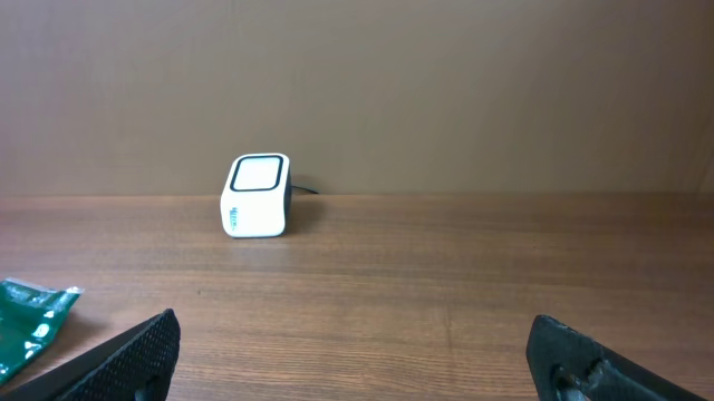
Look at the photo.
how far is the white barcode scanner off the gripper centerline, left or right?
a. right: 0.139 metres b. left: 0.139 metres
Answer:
b
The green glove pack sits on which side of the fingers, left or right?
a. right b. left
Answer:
b
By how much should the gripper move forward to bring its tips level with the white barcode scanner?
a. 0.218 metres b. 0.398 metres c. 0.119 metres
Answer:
b
